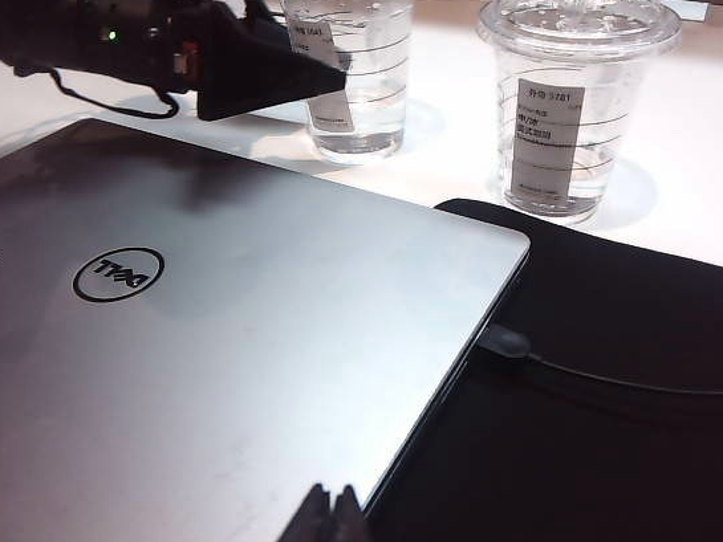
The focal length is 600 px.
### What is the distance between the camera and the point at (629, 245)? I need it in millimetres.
roughly 306 mm

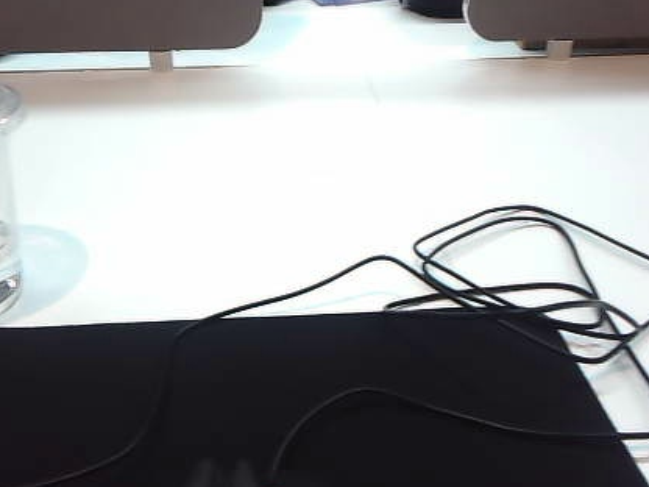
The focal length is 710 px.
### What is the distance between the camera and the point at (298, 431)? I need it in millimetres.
roughly 291 mm

